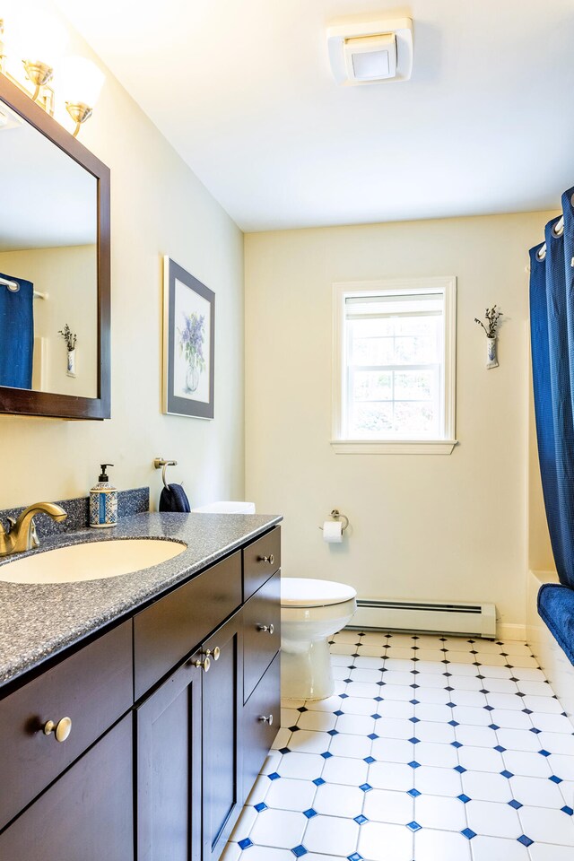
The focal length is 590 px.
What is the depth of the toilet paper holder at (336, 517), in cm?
344.3
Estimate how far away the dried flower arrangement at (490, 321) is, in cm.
324.4
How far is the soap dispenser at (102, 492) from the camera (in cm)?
177.7
